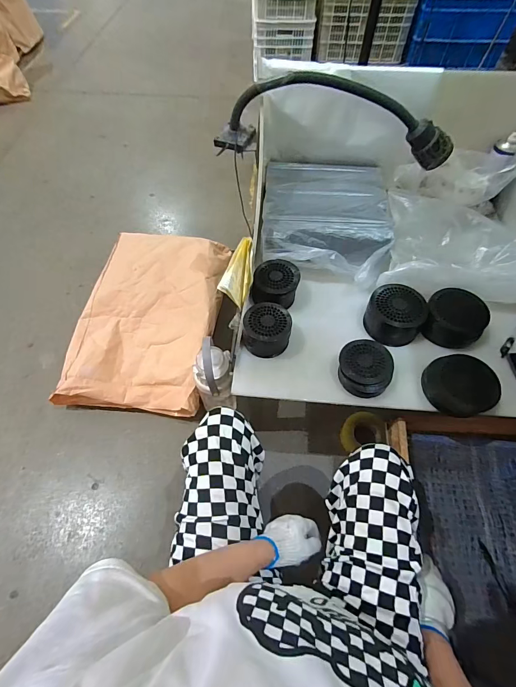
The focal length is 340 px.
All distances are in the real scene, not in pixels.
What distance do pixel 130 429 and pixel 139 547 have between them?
31.6 centimetres

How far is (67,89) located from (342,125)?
83.42 inches

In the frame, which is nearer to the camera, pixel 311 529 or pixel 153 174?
pixel 311 529

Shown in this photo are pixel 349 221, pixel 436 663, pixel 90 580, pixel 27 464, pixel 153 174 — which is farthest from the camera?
pixel 153 174

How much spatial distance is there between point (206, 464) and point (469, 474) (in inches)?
24.07

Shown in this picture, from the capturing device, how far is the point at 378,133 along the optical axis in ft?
2.721

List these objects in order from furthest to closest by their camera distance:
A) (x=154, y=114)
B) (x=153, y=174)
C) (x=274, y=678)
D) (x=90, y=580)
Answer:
1. (x=154, y=114)
2. (x=153, y=174)
3. (x=90, y=580)
4. (x=274, y=678)

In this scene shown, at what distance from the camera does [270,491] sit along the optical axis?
0.967m

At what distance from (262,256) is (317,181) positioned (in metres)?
0.257

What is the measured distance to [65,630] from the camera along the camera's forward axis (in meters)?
0.272

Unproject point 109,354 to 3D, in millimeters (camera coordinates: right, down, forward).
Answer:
(-470, 36, 1083)

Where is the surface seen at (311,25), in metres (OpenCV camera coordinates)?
(0.298, -1.769, 1.899)

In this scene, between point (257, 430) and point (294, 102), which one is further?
point (257, 430)

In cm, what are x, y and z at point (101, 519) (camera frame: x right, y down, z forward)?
(-42.1, 47.4, 91.9)

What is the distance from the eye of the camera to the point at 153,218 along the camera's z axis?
1.563 meters

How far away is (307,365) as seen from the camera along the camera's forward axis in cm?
71.6

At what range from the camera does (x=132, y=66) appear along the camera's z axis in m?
2.135

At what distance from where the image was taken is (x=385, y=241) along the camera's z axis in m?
0.790

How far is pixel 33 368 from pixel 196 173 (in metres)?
1.128

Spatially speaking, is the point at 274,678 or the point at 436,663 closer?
the point at 274,678

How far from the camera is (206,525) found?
0.526 meters

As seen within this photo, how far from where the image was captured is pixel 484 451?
780 millimetres

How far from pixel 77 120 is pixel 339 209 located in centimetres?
188.9
